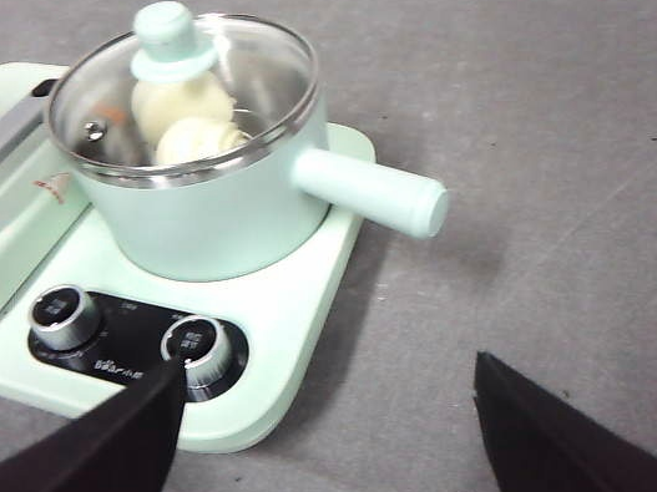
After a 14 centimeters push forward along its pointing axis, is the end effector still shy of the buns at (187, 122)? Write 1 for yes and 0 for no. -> 1
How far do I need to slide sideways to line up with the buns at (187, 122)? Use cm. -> left: 8.7 centimeters
